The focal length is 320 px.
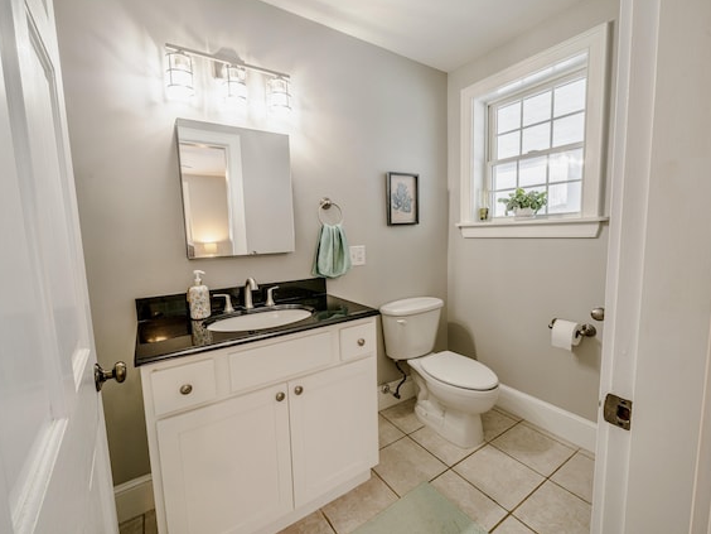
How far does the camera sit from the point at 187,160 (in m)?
1.47

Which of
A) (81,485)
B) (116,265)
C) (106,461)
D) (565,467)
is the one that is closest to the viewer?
(81,485)

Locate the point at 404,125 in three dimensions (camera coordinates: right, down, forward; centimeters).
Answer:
(33, -95, 214)

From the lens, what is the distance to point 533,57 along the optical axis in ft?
5.89

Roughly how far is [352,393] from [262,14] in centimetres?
189

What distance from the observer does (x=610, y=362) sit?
21.8 inches

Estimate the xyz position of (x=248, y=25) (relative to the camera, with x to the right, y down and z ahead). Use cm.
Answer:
(-52, -118, 158)

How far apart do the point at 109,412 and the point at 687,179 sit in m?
1.95

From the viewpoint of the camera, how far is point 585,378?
5.75 feet

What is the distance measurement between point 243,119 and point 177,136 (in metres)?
0.32

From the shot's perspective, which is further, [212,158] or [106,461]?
[212,158]

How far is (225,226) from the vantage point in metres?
1.58

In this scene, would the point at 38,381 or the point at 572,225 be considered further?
the point at 572,225

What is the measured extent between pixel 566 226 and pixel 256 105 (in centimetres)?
177

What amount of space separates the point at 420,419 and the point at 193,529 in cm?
137

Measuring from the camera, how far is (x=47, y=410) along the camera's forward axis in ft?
1.34

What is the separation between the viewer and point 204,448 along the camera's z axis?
114cm

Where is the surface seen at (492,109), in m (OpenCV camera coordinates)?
(0.96, -1.10, 2.20)

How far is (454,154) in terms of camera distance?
232 centimetres

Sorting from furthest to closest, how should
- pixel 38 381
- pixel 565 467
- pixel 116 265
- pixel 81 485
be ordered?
pixel 565 467, pixel 116 265, pixel 81 485, pixel 38 381

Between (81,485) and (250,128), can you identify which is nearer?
(81,485)

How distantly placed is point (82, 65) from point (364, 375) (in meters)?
1.70

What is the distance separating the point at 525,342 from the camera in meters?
2.02
